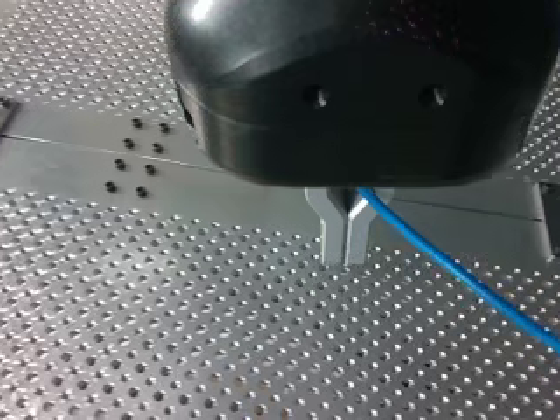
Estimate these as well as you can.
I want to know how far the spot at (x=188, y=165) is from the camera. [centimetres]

56.4 centimetres

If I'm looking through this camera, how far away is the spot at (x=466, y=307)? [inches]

19.2 inches

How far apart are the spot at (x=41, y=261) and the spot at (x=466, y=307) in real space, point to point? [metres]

0.389 metres

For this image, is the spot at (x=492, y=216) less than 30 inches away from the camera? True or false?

true

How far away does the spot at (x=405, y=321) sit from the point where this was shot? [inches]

18.9 inches

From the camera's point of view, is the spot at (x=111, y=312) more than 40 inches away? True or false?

false

